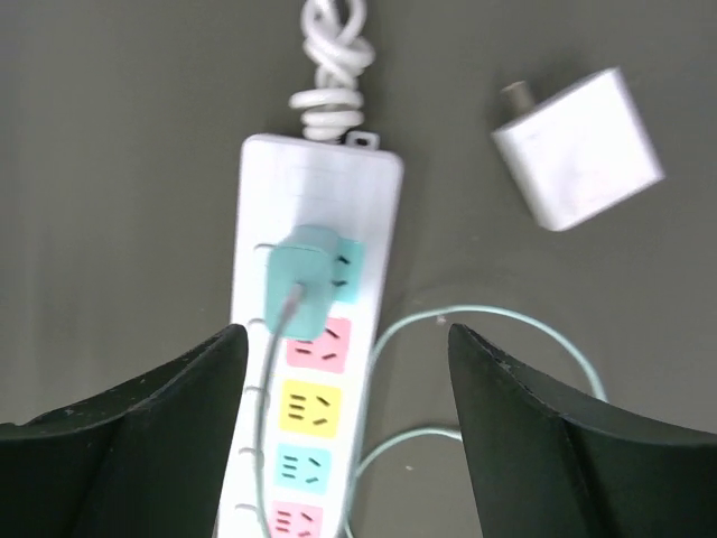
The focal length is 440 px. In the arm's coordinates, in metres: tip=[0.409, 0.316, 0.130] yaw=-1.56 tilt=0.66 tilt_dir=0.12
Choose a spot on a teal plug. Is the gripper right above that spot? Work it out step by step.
Teal plug: pixel (300, 279)
Going straight down, the gripper lands at: (362, 279)
Error right in the picture ≈ -0.023 m
Error up in the picture ≈ 0.009 m
Picture right, in the arm's axes = (cos(yaw), sin(yaw)) = (cos(-1.56), sin(-1.56)) = (0.011, -1.000)
Picture up, in the arm's axes = (-sin(yaw), cos(yaw)) = (1.000, 0.011)
Move = error right × picture right + error up × picture up = -0.023 × (0.011, -1.000) + 0.009 × (1.000, 0.011) = (0.009, 0.023) m
Goal = tip + move = (0.409, 0.316) + (0.009, 0.023) = (0.418, 0.339) m
Distance to move = √(0.009² + 0.023²) = 0.025 m
Lined up (within 0.02 m)? 0.025 ≥ 0.02, so no
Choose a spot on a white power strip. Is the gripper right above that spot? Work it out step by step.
White power strip: pixel (326, 181)
Going straight down, the gripper lands at: (362, 279)
Error right in the picture ≈ -0.018 m
Error up in the picture ≈ 0.049 m
Picture right, in the arm's axes = (cos(yaw), sin(yaw)) = (cos(-1.56), sin(-1.56)) = (0.011, -1.000)
Picture up, in the arm's axes = (-sin(yaw), cos(yaw)) = (1.000, 0.011)
Move = error right × picture right + error up × picture up = -0.018 × (0.011, -1.000) + 0.049 × (1.000, 0.011) = (0.049, 0.019) m
Goal = tip + move = (0.409, 0.316) + (0.049, 0.019) = (0.458, 0.335) m
Distance to move = √(0.049² + 0.019²) = 0.053 m
Lined up (within 0.02 m)? 0.053 ≥ 0.02, so no
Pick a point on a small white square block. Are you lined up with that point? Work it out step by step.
Small white square block: pixel (577, 147)
Going straight down, the gripper lands at: (362, 279)
Error right in the picture ≈ 0.097 m
Error up in the picture ≈ 0.066 m
Picture right, in the arm's axes = (cos(yaw), sin(yaw)) = (cos(-1.56), sin(-1.56)) = (0.011, -1.000)
Picture up, in the arm's axes = (-sin(yaw), cos(yaw)) = (1.000, 0.011)
Move = error right × picture right + error up × picture up = 0.097 × (0.011, -1.000) + 0.066 × (1.000, 0.011) = (0.067, -0.096) m
Goal = tip + move = (0.409, 0.316) + (0.067, -0.096) = (0.476, 0.220) m
Distance to move = √(0.067² + (-0.096)²) = 0.117 m
Lined up (within 0.02 m)? 0.117 ≥ 0.02, so no
